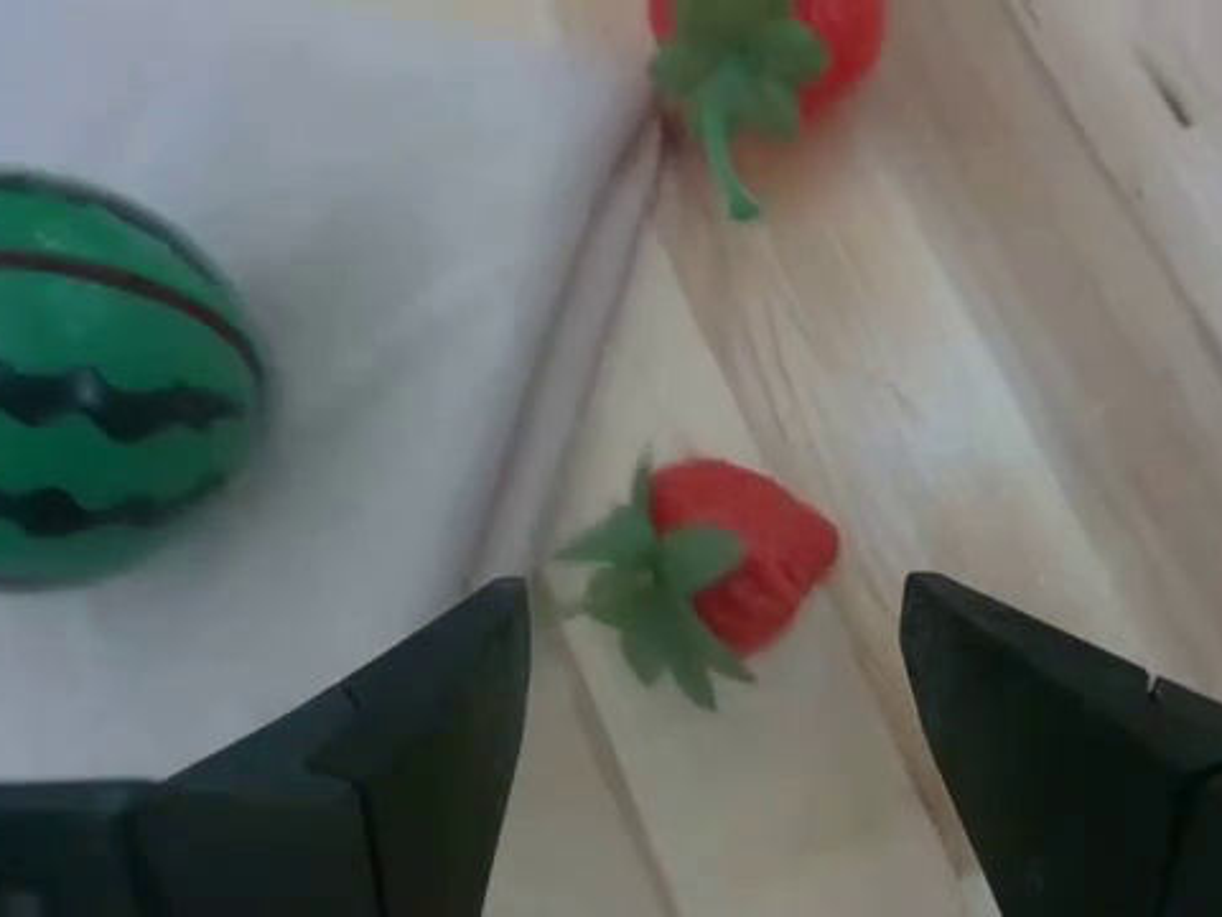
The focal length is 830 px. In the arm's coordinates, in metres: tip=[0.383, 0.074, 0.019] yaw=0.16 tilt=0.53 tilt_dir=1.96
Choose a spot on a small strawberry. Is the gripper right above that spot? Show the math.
Small strawberry: pixel (714, 551)
Where the gripper would land: (720, 602)
Error right in the picture ≈ -0.001 m
Error up in the picture ≈ 0.007 m
Picture right, in the arm's axes = (cos(yaw), sin(yaw)) = (cos(0.16), sin(0.16)) = (0.987, 0.159)
Picture up, in the arm's axes = (-sin(yaw), cos(yaw)) = (-0.159, 0.987)
Move = error right · picture right + error up · picture up = -0.001 · (0.987, 0.159) + 0.007 · (-0.159, 0.987) = (-0.002, 0.007) m
Goal = tip + move = (0.383, 0.074) + (-0.002, 0.007) = (0.381, 0.081) m
Distance to move = √((-0.002)² + 0.007²) = 0.007 m
Lined up (within 0.02 m)? 0.007 < 0.02, so yes
